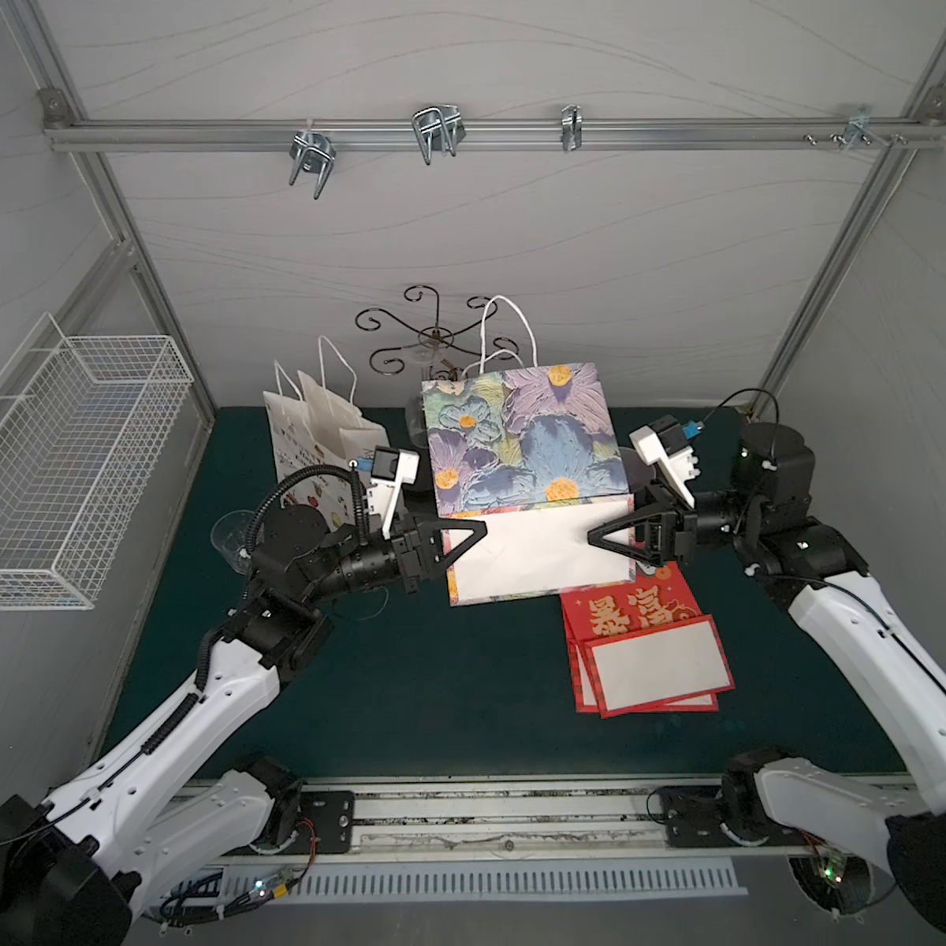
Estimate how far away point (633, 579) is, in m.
0.643
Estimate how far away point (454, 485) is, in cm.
62.5
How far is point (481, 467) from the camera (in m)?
0.631
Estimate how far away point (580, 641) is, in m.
0.885
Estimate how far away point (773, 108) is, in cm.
81.9
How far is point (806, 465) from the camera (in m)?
0.534
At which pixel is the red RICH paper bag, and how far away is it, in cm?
(582, 663), 87.3 cm
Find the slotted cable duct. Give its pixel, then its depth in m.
(242, 882), 0.712 m
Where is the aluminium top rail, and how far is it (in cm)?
(477, 132), 80.2 cm
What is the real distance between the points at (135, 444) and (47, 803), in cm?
39.1
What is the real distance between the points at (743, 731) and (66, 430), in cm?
102.7
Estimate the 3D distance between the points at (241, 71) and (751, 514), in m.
0.858
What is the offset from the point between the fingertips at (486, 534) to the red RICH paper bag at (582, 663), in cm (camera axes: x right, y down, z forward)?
15.5, 22.6, 24.6
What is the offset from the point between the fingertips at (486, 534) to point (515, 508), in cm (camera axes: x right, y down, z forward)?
3.1, -2.8, -0.3
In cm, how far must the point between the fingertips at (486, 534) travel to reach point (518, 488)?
6.1
